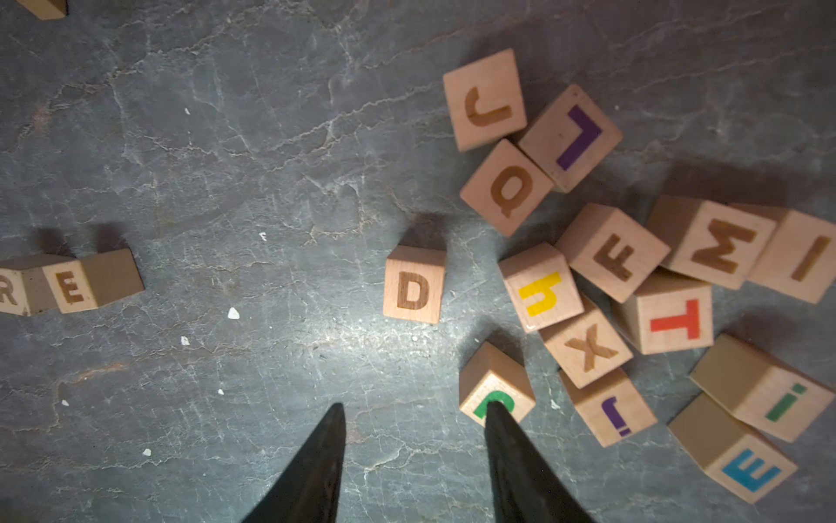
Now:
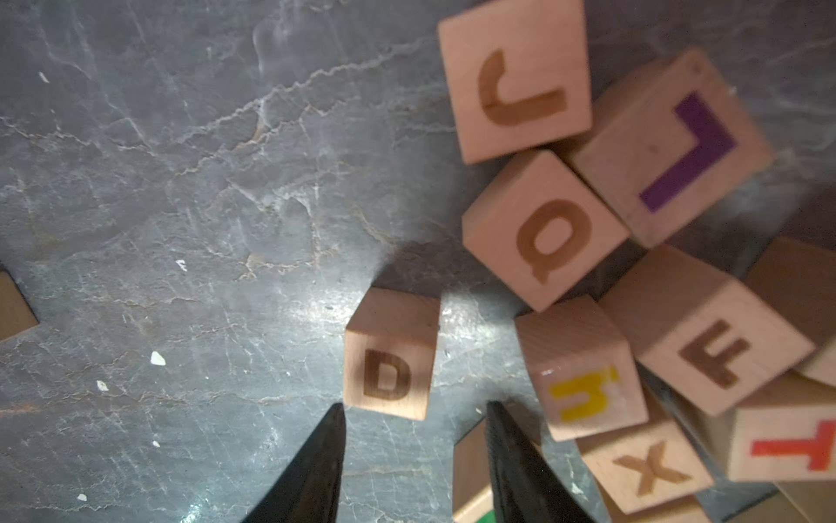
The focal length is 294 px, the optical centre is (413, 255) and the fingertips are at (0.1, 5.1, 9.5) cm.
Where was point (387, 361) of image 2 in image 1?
[413, 279]
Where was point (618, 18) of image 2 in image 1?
[546, 69]
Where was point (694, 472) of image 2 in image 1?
[618, 348]
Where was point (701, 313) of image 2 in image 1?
[602, 231]
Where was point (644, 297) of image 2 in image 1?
[576, 233]
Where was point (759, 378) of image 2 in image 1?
[643, 272]
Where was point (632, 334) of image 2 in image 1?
[568, 253]
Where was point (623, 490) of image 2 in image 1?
[575, 367]
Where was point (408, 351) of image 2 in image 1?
[427, 271]
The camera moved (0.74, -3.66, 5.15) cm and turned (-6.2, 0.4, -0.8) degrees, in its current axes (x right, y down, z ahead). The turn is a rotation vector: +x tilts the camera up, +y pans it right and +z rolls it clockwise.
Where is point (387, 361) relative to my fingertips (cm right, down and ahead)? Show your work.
In image 1: (413, 279)
Lens distortion: small
Corrected for the turn = (413, 279) rotated by (6.2, -0.4, 0.8) degrees = (411, 247)
Parallax in y = 247 - 361 = -114 px
Pixels from centre = 247 - 255 = -8 px
Depth = (focal length * move down - pixels from centre * move ahead) / parallax = (294 * (-3.66) - (-8) * 5.15) / (-114) = (-1076.04 - (-41.2)) / (-114) = -1034.84 / (-114) = 9.1 cm
Right of the camera: about -0.8 cm
Down from the camera: about 3.1 cm
Offset = (right, down, depth) - fingertips = (-0.8, 3.1, 9.1) - (0.1, 5.1, 9.5) = (-0.9, -2.0, -0.4) cm
Would the fingertips close on that exact spot? no
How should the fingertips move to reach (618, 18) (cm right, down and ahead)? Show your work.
In image 1: (546, 69)
Lens distortion: small
Corrected for the turn = (546, 69) rotated by (6.2, -0.4, 0.8) degrees = (557, 24)
Parallax in x = 557 - 618 = -61 px
Pixels from centre = 557 - 413 = 144 px
Depth = (focal length * move right - pixels from centre * move ahead) / parallax = (294 * 0.74 - 144 * 5.15) / (-61) = (217.56 - 741.6) / (-61) = -524.04 / (-61) = 8.6 cm
Right of the camera: about 6.1 cm
Down from the camera: about -6.5 cm
Offset = (right, down, depth) - fingertips = (6.1, -6.5, 8.6) - (0.1, 5.1, 9.5) = (6.0, -11.6, -0.9) cm
Would the fingertips close on that exact spot? no
